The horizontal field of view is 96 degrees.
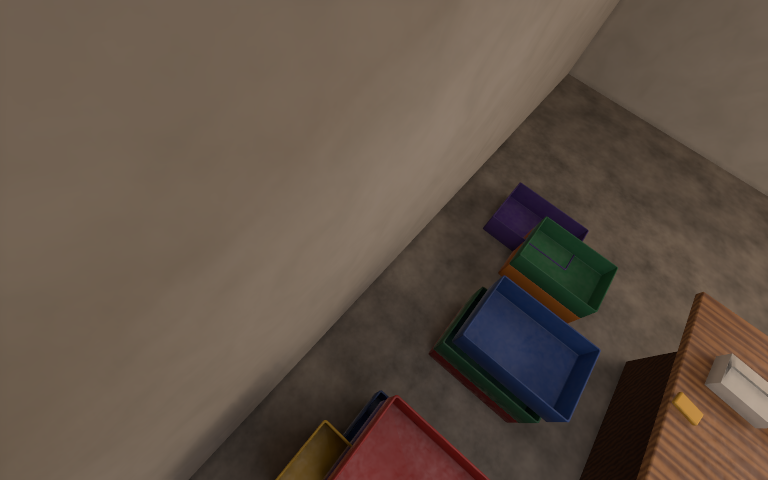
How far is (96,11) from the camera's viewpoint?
301 mm

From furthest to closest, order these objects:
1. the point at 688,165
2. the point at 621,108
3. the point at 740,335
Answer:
the point at 621,108
the point at 688,165
the point at 740,335

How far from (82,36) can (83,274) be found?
1.035 feet

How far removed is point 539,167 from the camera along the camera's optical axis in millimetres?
3574

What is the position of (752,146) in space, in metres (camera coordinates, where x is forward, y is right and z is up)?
(3.751, 4.003, 1.016)

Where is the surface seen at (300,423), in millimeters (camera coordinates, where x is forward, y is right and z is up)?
(2180, -527, -1159)

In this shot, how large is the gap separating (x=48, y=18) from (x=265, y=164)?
36.0 centimetres

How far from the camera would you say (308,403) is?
2239mm

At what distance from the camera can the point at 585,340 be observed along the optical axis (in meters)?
2.07

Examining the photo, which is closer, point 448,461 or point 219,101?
point 219,101

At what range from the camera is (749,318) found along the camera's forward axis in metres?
3.11

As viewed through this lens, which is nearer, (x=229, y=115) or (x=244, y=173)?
(x=229, y=115)

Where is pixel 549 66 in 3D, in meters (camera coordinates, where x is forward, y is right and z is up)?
(2.712, 1.300, 1.363)

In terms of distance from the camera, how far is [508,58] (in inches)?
60.51

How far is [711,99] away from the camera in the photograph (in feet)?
12.20

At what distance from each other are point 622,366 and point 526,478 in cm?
118.9

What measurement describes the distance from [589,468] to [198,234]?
9.185ft

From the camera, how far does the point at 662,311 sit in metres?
3.00

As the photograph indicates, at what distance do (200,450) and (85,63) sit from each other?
1.97 m

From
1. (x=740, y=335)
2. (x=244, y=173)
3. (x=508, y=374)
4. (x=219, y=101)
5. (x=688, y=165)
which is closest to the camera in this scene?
(x=219, y=101)

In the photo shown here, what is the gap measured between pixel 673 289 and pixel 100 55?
407.0 centimetres

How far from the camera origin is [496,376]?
2028 mm

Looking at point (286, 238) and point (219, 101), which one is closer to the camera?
point (219, 101)
